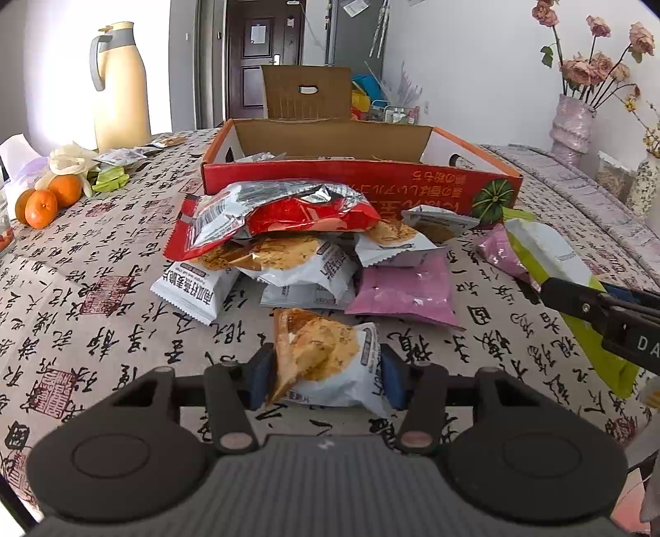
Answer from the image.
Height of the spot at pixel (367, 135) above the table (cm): 4.2
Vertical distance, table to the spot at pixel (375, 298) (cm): 1.8
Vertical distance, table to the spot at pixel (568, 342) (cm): 0.0
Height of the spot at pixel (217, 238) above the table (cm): 5.1
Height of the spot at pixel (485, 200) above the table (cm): 3.8
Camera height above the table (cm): 14.7
